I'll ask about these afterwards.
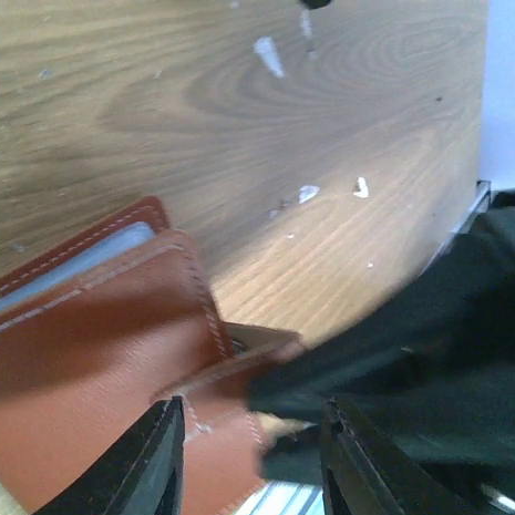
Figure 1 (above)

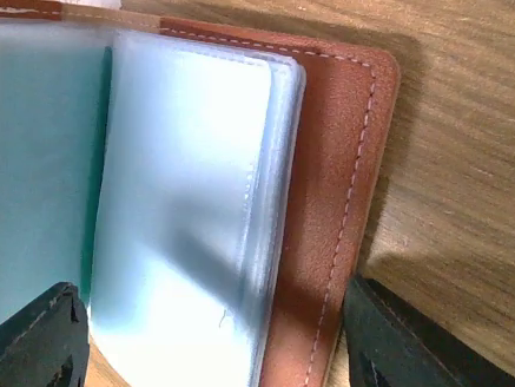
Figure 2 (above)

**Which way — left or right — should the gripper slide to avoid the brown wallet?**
left

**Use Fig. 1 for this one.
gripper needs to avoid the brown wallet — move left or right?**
right

